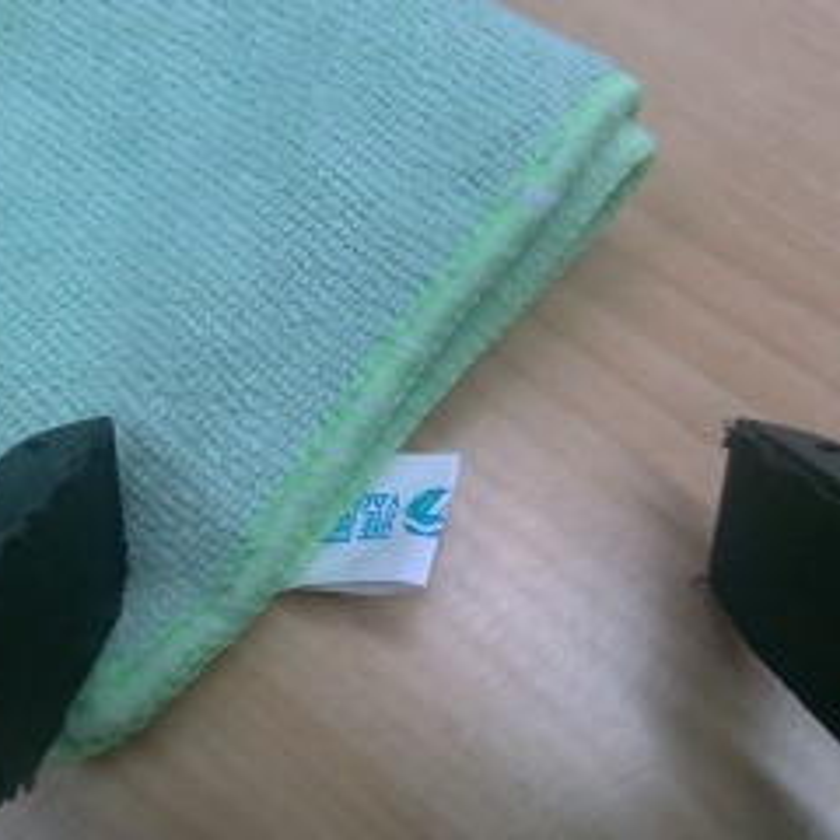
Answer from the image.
If air were blown at the towel near (190, 218) from the outside inward toward the photo's middle, which way would the towel near (190, 218) be pushed, right or left?
right

Which half of a non-mirrored copy of this photo contains the part of the towel near (190, 218), left or right?
left

